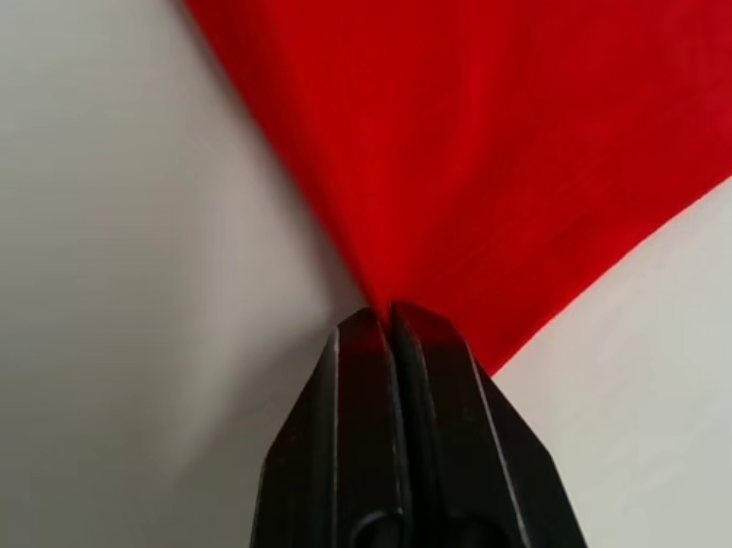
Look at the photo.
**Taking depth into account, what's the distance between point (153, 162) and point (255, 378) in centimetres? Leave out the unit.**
3.7

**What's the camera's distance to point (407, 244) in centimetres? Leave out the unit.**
9.8

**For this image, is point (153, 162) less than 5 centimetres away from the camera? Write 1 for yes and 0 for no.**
0

